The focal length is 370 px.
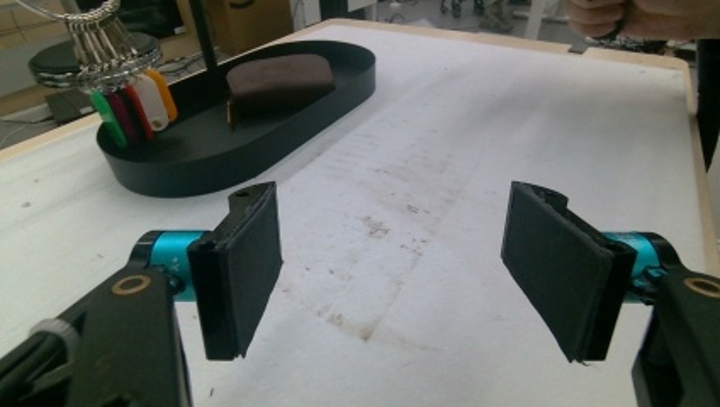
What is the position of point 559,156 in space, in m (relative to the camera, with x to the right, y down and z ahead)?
(0.160, -0.037, 0.295)

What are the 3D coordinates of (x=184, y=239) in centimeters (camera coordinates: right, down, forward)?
(-4.1, 0.8, 8.5)

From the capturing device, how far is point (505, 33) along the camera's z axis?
265.3cm

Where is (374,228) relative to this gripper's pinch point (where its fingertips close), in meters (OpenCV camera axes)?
(0.000, 0.008, 0.124)

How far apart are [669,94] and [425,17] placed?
2.960 m

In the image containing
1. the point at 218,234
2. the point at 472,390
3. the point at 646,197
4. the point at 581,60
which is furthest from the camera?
the point at 581,60

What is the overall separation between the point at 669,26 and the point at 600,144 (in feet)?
0.382

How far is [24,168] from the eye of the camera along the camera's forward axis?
0.312m

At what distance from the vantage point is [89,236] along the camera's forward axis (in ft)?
0.796

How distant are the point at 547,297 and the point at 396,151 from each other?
0.757ft

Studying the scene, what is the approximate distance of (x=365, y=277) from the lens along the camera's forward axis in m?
0.207

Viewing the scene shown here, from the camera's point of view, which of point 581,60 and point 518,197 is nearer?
point 518,197

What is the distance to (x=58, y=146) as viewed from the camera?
13.37 inches

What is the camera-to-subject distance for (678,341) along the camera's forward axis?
5.7 centimetres

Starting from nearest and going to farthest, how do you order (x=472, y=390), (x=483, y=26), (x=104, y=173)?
(x=472, y=390) < (x=104, y=173) < (x=483, y=26)

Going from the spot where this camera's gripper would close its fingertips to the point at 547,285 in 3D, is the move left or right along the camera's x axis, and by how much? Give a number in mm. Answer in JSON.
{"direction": "right", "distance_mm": 35}

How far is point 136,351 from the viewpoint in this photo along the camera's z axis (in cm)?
5.4

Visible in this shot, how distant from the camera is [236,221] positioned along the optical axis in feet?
0.282

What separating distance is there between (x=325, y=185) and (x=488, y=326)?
0.149 meters

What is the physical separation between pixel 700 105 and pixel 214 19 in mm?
2689

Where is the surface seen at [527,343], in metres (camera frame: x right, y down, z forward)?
(0.079, 0.066, 0.173)

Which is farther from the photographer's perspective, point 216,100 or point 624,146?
point 216,100

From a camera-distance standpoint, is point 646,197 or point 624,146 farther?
point 624,146

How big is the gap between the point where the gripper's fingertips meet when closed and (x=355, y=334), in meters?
0.088

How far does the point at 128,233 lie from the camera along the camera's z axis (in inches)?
9.57

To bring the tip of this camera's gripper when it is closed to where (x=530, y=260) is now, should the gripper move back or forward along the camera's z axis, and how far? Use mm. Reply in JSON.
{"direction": "back", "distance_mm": 19}

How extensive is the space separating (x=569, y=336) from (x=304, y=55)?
411mm
